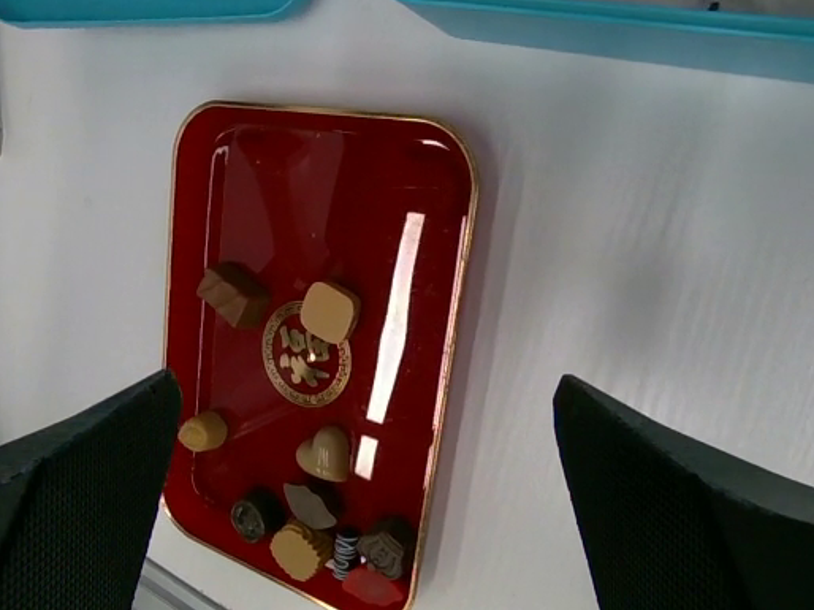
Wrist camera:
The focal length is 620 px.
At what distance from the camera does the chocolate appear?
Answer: 11.6 inches
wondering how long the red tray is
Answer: 9.4 inches
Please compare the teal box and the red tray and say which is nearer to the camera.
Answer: The teal box
